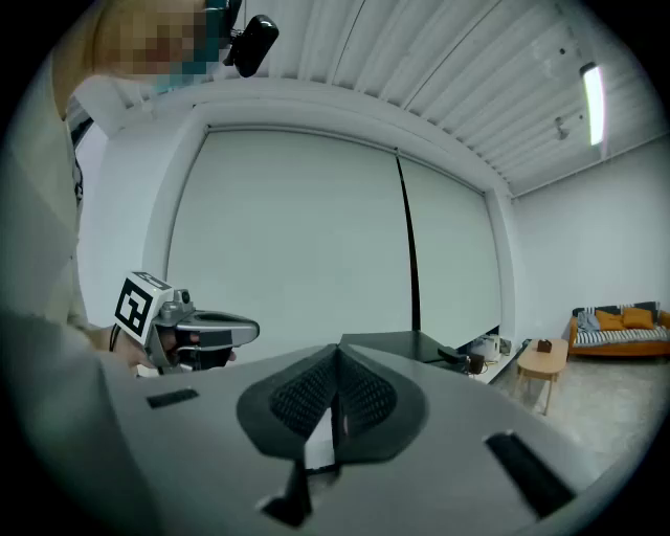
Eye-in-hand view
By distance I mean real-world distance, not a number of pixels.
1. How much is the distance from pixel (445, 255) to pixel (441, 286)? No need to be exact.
~0.3m
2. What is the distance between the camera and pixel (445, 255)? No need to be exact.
~1.3m
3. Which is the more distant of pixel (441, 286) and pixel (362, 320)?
Pixel (441, 286)
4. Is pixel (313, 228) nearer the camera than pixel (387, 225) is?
Yes
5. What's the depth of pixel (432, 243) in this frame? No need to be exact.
~1.3m
